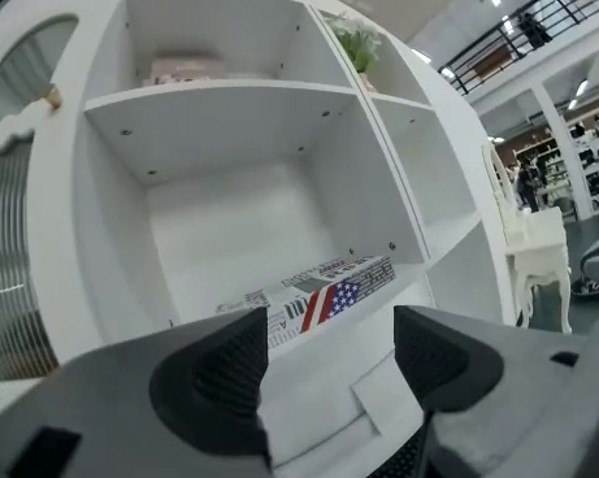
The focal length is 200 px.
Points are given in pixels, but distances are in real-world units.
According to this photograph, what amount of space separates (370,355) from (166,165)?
63.0 centimetres

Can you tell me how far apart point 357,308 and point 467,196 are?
421 millimetres

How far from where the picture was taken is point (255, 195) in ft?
1.404

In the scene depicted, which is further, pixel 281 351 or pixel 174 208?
pixel 174 208

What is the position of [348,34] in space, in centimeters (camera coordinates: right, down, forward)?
(9.7, -46.5, 29.6)

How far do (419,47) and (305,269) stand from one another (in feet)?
19.894

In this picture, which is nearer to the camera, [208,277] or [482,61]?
[208,277]

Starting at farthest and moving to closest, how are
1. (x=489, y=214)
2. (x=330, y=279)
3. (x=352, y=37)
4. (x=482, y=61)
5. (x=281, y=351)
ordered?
(x=482, y=61) > (x=489, y=214) > (x=352, y=37) > (x=330, y=279) > (x=281, y=351)

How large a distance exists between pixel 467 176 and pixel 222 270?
611 millimetres

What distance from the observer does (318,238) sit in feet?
1.538

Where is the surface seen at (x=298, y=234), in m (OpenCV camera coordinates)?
(-0.003, -0.010, 0.452)

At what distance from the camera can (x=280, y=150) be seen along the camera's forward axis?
39.6cm

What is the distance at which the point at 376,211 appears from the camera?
0.327m

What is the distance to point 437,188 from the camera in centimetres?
44.7

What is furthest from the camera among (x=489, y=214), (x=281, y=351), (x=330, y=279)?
(x=489, y=214)

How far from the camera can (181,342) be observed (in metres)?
0.053

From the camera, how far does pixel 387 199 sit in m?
0.295

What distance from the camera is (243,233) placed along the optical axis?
41.0 centimetres

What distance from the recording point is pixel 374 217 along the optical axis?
13.16 inches

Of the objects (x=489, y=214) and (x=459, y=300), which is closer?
(x=459, y=300)

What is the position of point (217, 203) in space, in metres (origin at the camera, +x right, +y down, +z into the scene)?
(-0.173, -0.072, 0.397)

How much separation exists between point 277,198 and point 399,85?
1.585 ft

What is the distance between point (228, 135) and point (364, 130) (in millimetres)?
227
